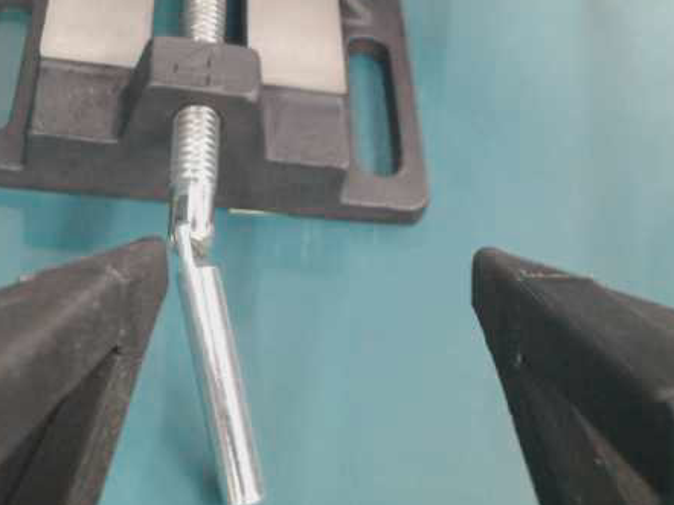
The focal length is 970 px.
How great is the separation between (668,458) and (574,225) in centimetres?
26.4

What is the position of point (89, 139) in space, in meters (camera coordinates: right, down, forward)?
(-0.074, -0.034, 0.287)

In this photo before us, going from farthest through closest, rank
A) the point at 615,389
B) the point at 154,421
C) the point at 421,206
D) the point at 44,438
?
1. the point at 421,206
2. the point at 154,421
3. the point at 44,438
4. the point at 615,389

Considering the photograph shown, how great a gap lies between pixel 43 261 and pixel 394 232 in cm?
11.6

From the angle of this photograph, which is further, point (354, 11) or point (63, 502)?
point (354, 11)

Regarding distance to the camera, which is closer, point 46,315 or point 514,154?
point 46,315

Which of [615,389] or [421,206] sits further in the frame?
[421,206]

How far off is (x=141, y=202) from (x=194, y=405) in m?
0.073

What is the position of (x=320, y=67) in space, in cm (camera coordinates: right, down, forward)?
(-0.5, -6.3, 33.1)

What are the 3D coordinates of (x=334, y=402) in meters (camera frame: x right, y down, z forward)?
(-0.001, 0.044, 0.290)

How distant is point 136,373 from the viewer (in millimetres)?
150

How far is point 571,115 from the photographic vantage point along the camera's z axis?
1.277 ft

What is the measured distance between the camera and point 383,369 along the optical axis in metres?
0.300

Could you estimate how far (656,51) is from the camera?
428 millimetres

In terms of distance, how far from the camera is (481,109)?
1.243 ft

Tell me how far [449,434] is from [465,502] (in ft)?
0.068

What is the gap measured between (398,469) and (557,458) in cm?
15.3

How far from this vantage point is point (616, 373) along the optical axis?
0.110 meters

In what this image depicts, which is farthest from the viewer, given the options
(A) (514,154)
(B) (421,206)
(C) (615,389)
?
(A) (514,154)

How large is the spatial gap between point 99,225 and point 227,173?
0.142ft

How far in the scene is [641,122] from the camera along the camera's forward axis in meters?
0.397

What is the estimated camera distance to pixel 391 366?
30.1 cm

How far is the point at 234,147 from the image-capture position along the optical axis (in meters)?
0.296
